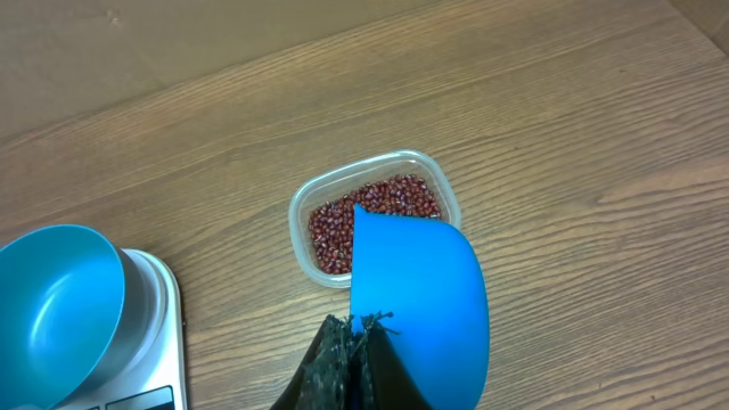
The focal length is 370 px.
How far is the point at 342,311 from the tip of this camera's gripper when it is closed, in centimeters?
30.8

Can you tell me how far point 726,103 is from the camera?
441 millimetres

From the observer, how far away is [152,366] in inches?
14.45

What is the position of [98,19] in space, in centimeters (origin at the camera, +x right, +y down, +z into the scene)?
(-32.6, -22.7, 45.3)

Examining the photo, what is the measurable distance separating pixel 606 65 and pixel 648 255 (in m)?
0.262

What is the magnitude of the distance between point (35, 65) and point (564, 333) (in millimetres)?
704

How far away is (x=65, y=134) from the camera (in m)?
0.545

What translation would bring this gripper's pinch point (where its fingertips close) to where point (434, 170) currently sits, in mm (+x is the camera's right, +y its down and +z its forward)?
(73, -67, 271)

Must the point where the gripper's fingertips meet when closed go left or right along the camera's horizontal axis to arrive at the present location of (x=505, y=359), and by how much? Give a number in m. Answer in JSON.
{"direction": "right", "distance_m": 0.139}

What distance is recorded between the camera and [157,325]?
0.372 m

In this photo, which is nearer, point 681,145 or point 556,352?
point 556,352

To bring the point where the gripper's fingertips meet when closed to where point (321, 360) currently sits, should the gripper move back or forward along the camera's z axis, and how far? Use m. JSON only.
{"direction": "back", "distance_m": 0.026}

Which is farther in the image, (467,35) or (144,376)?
(467,35)

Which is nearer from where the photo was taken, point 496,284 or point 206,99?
point 496,284

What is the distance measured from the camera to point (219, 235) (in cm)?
44.5

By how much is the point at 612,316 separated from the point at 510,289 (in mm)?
96

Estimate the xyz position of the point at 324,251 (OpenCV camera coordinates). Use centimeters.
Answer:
(-3.8, 4.9, 37.7)

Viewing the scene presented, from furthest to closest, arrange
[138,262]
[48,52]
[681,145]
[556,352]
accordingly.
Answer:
[48,52]
[681,145]
[138,262]
[556,352]

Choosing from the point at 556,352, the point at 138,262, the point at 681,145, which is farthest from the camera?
the point at 681,145

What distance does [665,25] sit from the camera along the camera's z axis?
0.502 meters

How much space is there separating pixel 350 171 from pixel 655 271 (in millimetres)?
327

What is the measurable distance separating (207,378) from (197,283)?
10.4 cm

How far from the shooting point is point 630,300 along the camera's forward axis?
363mm

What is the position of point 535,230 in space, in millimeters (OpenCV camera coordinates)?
(191, 30, 403)

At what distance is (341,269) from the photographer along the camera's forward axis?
0.365 meters

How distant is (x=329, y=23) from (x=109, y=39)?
296 mm

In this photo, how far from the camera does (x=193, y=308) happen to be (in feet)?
1.349
